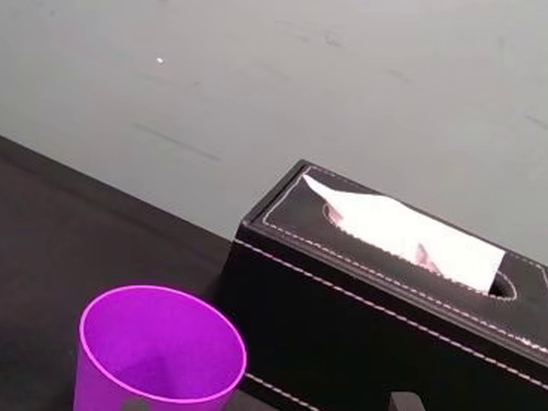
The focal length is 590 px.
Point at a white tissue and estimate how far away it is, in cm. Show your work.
Position in the image: (381, 221)
Opposite edges: (317, 194), (496, 272)
Span in the image = √((496 - 317)² + (272 - 194)²) = 195 px
Physical span ≈ 10.5 cm
Distance = focal length · physical span / span in the image = 590 · 10.5 / 195 = 31.8 cm
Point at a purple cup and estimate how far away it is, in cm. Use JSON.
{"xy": [159, 347], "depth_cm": 25.7}
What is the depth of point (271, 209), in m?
0.31
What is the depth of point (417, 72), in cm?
61.7
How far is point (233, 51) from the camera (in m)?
0.68
